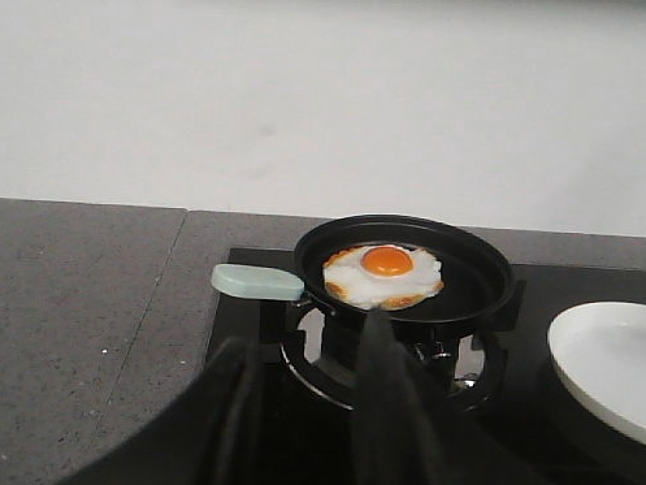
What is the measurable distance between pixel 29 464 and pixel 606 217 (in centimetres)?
68.3

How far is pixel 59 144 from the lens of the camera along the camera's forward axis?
729 mm

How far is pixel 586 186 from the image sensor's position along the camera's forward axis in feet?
2.536

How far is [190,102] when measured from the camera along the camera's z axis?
71.1cm

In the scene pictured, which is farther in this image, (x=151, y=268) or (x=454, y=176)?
(x=454, y=176)

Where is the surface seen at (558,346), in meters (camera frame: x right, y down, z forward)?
(0.192, 0.085, 0.524)

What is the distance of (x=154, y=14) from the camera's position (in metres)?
0.666

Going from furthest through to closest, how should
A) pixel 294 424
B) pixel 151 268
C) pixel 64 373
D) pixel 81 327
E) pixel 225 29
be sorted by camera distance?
1. pixel 225 29
2. pixel 151 268
3. pixel 81 327
4. pixel 64 373
5. pixel 294 424

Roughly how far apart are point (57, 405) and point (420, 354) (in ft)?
0.839

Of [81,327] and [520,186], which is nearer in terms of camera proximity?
[81,327]

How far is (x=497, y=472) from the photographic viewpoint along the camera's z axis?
0.245ft

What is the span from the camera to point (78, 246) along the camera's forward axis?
0.665 metres

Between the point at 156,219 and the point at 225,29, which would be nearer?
the point at 225,29

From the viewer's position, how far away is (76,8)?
0.660 metres

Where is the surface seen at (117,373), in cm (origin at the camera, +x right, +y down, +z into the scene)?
(-15.6, 9.9, 48.5)

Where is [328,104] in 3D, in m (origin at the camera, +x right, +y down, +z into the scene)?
(0.006, -0.155, 0.717)

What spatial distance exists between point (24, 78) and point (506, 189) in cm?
56.2

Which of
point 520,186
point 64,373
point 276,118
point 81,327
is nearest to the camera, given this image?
point 64,373

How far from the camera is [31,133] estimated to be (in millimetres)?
721

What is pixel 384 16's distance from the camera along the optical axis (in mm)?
675

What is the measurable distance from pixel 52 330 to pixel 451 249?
339mm

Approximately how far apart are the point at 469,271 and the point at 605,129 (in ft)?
1.104

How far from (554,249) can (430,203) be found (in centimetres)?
15.2
